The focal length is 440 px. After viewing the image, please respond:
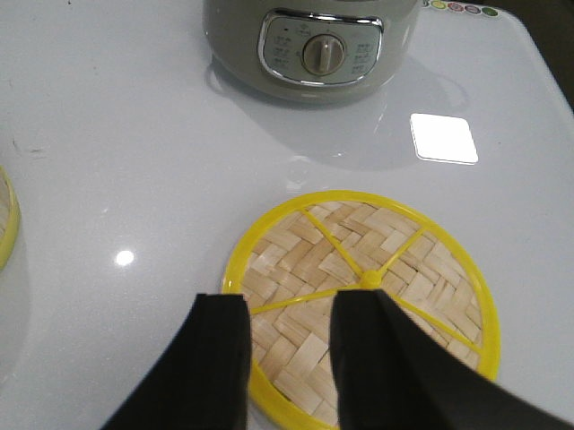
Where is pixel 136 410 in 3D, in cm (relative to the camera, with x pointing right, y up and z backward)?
(-2.3, -3.2, -7.0)

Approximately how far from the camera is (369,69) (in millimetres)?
455

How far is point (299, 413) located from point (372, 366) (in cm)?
22.2

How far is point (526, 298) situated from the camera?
39.0cm

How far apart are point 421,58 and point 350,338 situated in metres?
0.581

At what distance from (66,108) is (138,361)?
0.280 metres

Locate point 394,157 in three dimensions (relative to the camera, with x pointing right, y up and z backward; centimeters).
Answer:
(11.9, 5.1, -47.7)

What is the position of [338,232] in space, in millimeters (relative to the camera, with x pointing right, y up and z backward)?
(46, -23, -371)

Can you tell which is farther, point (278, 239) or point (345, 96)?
point (345, 96)

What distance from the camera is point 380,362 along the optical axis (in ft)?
0.275

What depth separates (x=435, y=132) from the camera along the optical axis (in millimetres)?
510

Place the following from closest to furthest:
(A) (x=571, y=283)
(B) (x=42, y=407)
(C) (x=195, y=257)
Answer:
1. (B) (x=42, y=407)
2. (C) (x=195, y=257)
3. (A) (x=571, y=283)

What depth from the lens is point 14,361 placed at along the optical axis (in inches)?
12.03

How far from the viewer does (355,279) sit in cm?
33.8

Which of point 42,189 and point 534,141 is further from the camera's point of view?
point 534,141

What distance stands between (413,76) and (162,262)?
0.399 meters

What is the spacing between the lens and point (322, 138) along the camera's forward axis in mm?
480

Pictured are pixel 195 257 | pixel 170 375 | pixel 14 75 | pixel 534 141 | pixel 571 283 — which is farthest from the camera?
pixel 534 141

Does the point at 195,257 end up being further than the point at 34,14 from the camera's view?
No

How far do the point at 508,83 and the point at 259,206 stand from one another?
399mm

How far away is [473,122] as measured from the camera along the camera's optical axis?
0.530 meters

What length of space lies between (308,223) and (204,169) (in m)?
0.124

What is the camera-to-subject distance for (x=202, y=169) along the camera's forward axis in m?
0.432
